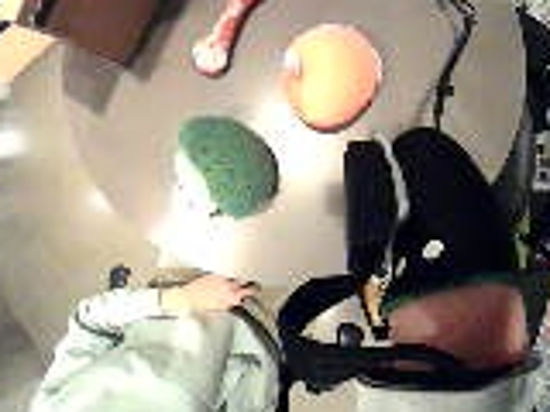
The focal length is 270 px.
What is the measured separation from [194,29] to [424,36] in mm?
373

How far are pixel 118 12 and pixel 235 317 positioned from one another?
0.666 meters

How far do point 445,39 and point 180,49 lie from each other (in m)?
0.429

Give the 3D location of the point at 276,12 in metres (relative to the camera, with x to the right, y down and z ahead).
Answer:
(0.014, -0.303, 0.353)

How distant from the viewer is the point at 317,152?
373 millimetres

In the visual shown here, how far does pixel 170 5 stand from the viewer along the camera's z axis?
1.240 feet

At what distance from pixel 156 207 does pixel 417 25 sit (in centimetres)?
51.6

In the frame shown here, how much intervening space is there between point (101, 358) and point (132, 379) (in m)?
0.106

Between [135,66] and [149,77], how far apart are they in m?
0.044

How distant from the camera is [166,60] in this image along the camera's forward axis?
1.296 feet

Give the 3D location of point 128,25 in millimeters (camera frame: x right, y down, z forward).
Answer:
(-242, -308, 344)

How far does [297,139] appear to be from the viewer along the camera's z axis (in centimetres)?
37.6

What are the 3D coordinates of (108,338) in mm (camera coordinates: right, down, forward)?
(-387, 341, 540)

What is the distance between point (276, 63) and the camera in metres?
0.365

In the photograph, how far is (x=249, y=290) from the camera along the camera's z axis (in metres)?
0.595

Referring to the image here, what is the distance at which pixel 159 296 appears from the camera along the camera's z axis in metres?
0.559

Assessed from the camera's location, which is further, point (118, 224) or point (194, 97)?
point (118, 224)

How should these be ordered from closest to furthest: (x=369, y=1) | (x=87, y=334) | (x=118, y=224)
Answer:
(x=369, y=1) → (x=87, y=334) → (x=118, y=224)

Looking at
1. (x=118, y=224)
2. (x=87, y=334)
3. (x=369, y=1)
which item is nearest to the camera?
(x=369, y=1)

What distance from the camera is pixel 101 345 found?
20.30 inches

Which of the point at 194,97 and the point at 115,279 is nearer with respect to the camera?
the point at 194,97

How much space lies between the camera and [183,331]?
52.9cm

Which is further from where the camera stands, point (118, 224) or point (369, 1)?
point (118, 224)
